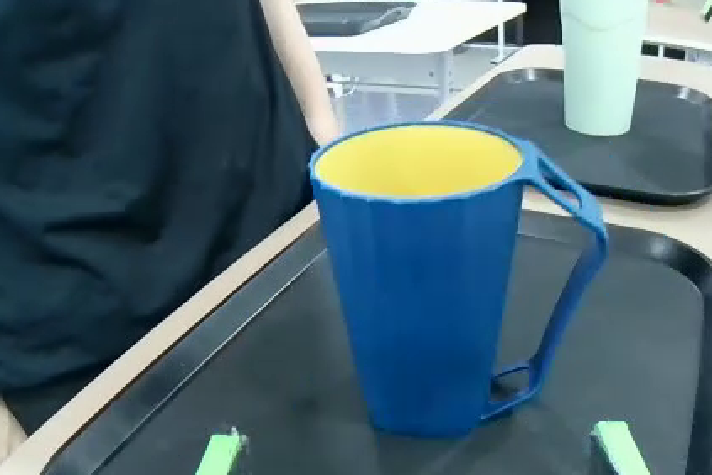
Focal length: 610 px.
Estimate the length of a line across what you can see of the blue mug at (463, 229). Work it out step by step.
Real size ≈ 12.7 cm
Edge pixels: (438, 123), (507, 410)
Size in the image = sqrt((507 - 438)^2 + (410 - 123)^2) = 295 px
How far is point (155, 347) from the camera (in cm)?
31.9
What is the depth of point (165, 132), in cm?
39.7
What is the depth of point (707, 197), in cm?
44.7
